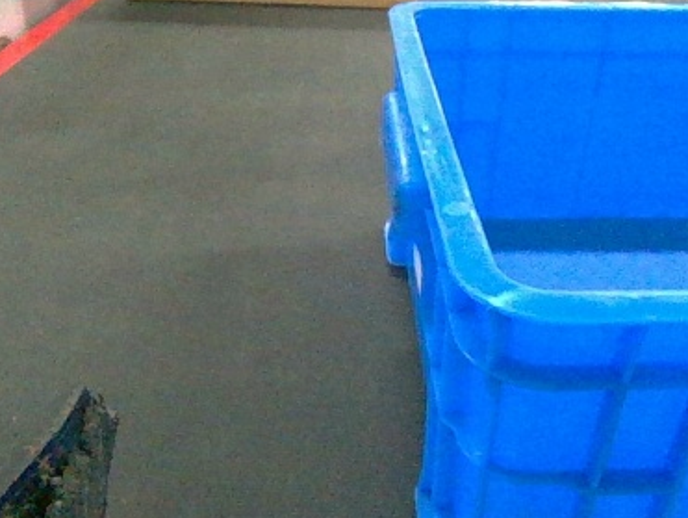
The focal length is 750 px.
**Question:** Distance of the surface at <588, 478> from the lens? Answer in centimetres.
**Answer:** Depth: 25.8 centimetres.

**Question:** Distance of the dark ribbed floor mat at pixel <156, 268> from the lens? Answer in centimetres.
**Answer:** Depth: 52.5 centimetres.

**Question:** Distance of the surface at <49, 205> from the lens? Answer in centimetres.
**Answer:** Depth: 60.8 centimetres.

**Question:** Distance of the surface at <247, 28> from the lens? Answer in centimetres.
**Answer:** Depth: 105.1 centimetres.

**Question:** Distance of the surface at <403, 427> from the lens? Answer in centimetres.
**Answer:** Depth: 39.4 centimetres.

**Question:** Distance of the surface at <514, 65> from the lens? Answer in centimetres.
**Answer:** Depth: 49.7 centimetres.

